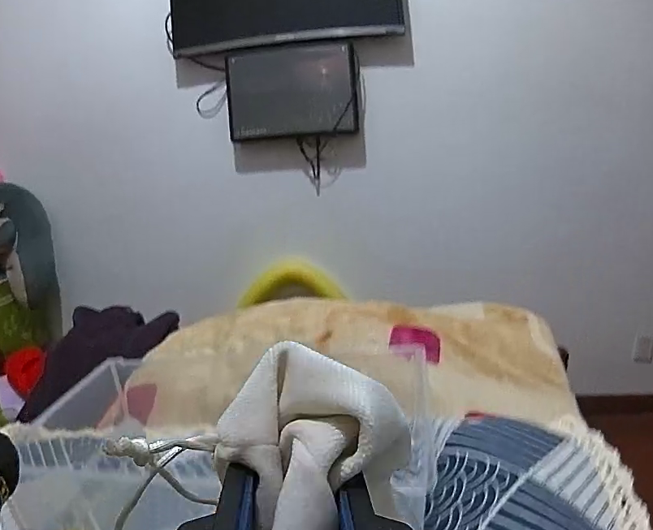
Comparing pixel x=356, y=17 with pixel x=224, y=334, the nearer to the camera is pixel x=224, y=334.
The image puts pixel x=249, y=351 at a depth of 78 cm.
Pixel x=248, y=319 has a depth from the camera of 88 cm.
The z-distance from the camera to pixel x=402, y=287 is 161 cm.
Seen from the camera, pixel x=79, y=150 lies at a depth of 162 cm.
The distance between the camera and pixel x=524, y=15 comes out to 138 cm.
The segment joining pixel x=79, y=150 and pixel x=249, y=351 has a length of 126 cm.
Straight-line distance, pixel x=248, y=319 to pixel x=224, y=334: 5 cm.
